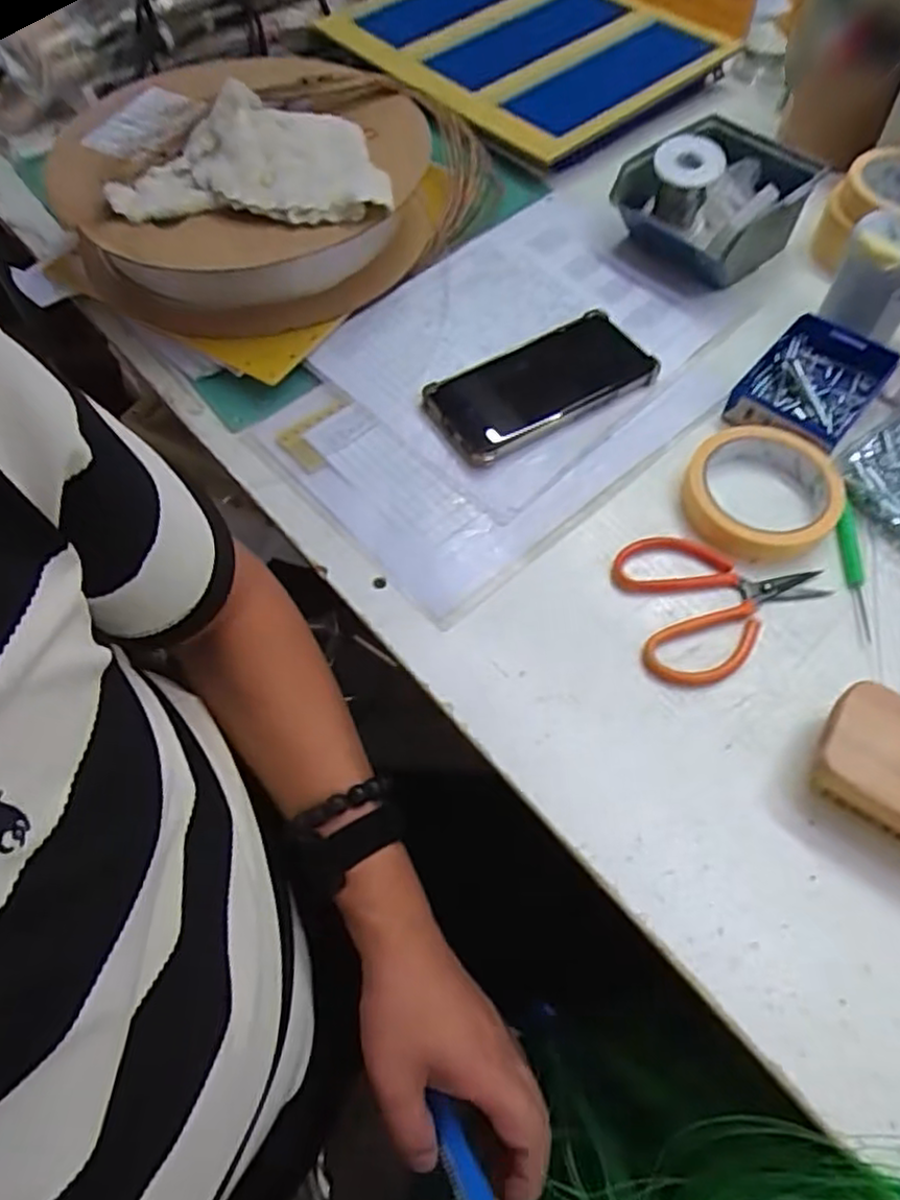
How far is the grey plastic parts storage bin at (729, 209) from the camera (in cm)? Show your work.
Edge pixels: (629, 158), (785, 246)
Real span across the view ≈ 14.9 cm
Span in pixels = √((785 − 629)² + (246 − 158)²) = 179 px
Focal length ≈ 710 px
Distance = focal length × real span ÷ span in pixels = 710 × 14.9 ÷ 179 = 59.1 cm
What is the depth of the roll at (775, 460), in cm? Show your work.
Edge pixels: (679, 494), (845, 494)
Real span across the view ≈ 10.8 cm
Span in pixels = 845 − 679 = 166 px
Distance = focal length × real span ÷ span in pixels = 710 × 10.8 ÷ 166 = 46.2 cm
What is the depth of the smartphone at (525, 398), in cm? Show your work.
Edge pixels: (440, 433), (630, 338)
Real span across the view ≈ 15.8 cm
Span in pixels = √((630 − 440)² + (433 − 338)²) = 212 px
Distance = focal length × real span ÷ span in pixels = 710 × 15.8 ÷ 212 = 52.9 cm
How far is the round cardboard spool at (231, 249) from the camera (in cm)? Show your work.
Edge pixels: (48, 200), (424, 200)
Real span across the view ≈ 31.8 cm
Span in pixels = 424 − 48 = 376 px
Distance = focal length × real span ÷ span in pixels = 710 × 31.8 ÷ 376 = 60.0 cm
